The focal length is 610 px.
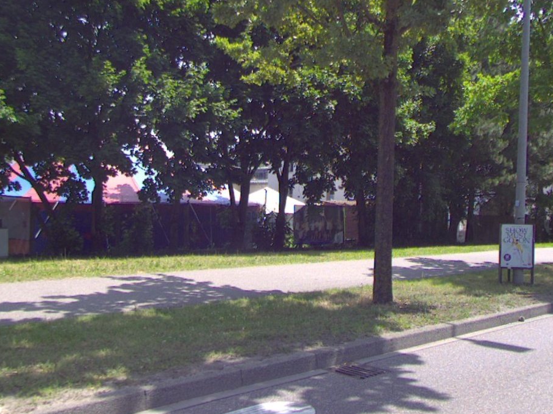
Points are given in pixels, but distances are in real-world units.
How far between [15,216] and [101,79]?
6.03m

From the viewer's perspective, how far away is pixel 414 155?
90.6ft

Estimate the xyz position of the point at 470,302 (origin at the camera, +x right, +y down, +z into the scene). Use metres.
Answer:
(2.95, 1.41, 9.50)

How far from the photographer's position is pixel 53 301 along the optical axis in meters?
8.22

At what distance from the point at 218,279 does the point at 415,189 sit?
72.1ft

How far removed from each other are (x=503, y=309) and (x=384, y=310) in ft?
6.38

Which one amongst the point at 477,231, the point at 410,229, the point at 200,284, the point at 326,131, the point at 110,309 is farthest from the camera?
the point at 477,231

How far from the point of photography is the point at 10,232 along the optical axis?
720 inches

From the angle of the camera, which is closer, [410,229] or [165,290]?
[165,290]

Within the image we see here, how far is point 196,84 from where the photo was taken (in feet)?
57.5

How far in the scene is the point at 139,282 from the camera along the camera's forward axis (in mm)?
10119

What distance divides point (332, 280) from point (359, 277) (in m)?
0.78

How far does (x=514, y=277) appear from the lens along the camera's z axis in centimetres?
1335

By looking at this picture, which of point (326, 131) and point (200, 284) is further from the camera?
point (326, 131)

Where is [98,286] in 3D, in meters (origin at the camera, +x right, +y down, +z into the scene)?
(-2.84, 1.22, 9.51)

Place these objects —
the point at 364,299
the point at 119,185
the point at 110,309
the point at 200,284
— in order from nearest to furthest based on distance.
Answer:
the point at 110,309
the point at 364,299
the point at 200,284
the point at 119,185

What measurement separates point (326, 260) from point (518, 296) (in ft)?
18.7

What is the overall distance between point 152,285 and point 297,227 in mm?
17243

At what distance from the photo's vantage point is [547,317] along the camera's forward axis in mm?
9364

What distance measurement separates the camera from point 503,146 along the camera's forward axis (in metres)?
28.5

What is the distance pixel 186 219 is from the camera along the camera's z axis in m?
28.3

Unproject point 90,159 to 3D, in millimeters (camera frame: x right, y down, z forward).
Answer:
(-5025, -1243, 16108)

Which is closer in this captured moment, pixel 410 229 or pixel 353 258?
pixel 353 258
